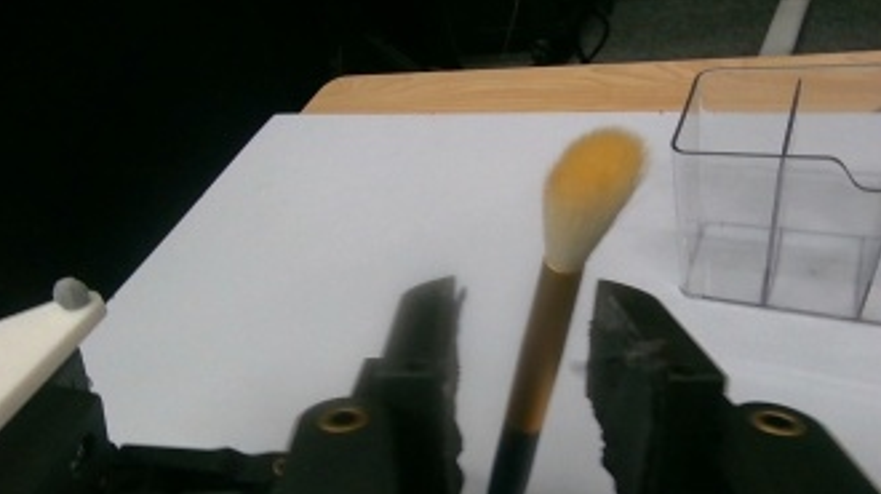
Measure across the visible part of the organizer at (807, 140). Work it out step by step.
Actual span ≈ 11.4 cm
Opposite edges: (852, 68), (852, 319)
Span in pixels = 319 - 68 = 251 px
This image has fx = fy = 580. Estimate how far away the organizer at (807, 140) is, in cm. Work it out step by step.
Depth = focal length * actual span / span in pixels = 580 * 11.4 / 251 = 26.3 cm
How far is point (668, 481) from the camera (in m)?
0.08
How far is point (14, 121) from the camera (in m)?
0.88
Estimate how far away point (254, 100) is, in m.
1.33
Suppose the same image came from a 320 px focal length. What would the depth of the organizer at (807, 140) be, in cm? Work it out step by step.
Depth = focal length * actual span / span in pixels = 320 * 11.4 / 251 = 14.5 cm
